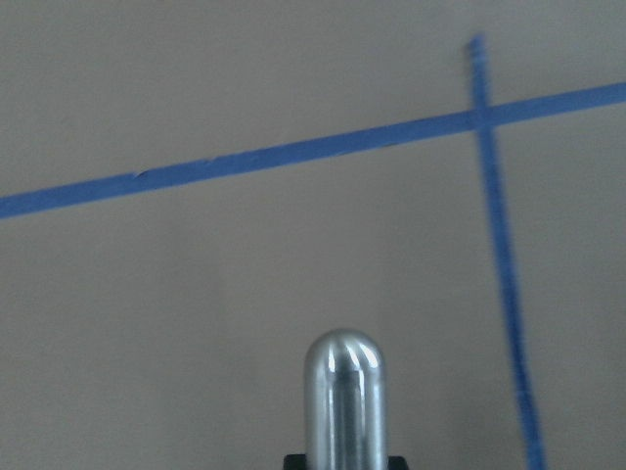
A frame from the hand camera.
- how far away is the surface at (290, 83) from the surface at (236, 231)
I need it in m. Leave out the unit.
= 0.076
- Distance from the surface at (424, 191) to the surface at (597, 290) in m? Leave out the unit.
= 0.102
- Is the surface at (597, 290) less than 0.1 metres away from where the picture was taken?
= No.
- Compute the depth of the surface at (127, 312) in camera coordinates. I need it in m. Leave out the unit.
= 0.213
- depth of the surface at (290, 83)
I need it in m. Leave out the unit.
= 0.221
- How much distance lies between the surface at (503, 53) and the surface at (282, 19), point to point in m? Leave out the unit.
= 0.112
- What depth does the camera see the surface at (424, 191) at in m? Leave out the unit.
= 0.225
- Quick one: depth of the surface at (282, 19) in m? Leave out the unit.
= 0.220
